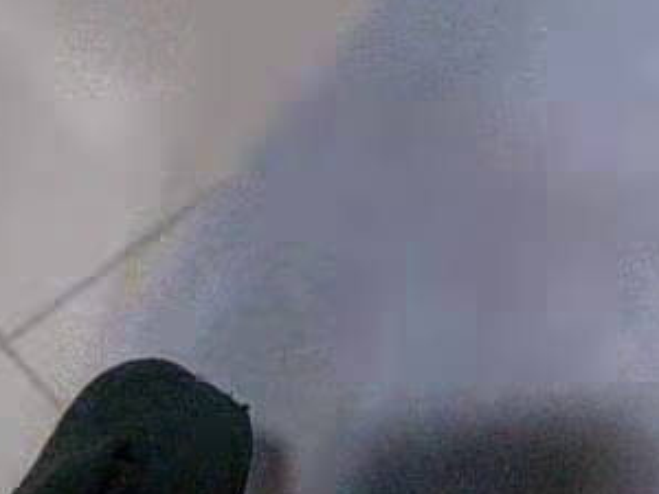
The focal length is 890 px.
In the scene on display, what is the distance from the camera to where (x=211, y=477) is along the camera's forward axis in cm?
9.1

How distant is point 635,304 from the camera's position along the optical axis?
0.129 m

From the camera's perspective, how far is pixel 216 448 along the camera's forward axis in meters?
0.094

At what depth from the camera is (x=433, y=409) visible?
12.9 centimetres

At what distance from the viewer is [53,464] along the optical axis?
0.249ft

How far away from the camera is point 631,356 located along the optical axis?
125 millimetres

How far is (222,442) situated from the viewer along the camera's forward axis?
96 mm

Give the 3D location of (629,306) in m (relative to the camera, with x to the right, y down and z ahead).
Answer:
(0.045, 0.009, 0.130)

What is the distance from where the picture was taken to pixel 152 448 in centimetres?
8.3

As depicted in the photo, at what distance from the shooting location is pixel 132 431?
83 mm
